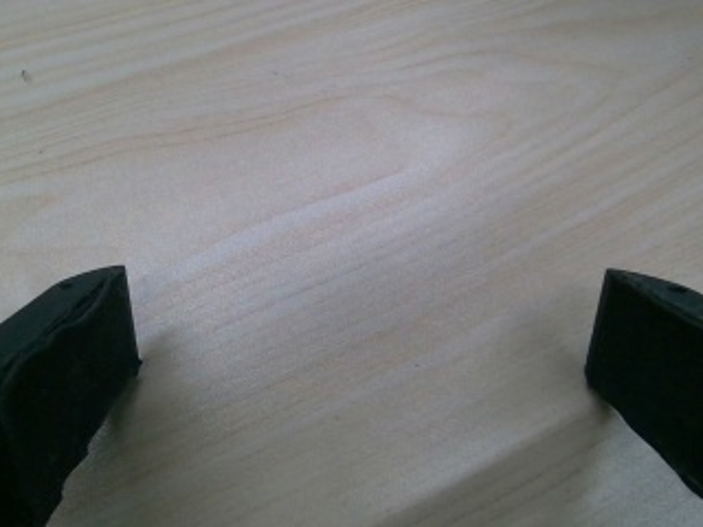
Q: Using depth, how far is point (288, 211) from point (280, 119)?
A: That's roughly 29 mm.
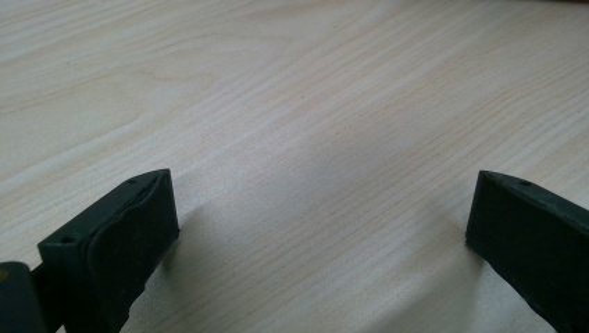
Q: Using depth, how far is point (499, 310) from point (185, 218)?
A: That's roughly 100 mm.
